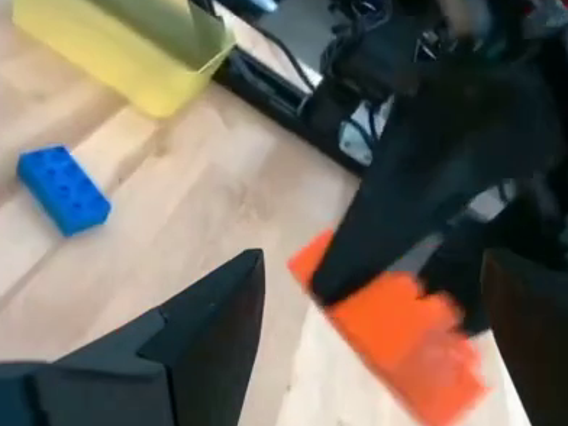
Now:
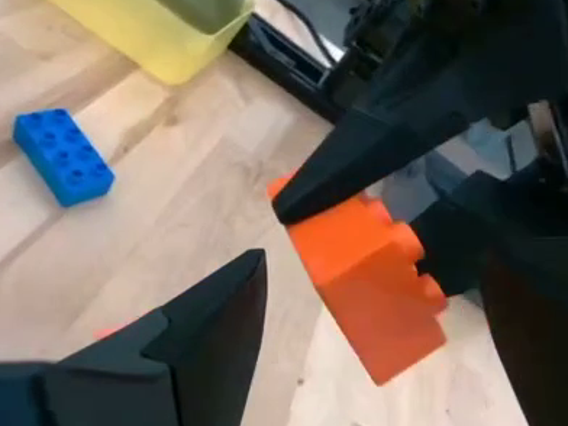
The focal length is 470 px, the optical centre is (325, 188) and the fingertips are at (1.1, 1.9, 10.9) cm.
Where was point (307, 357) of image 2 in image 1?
[295, 363]
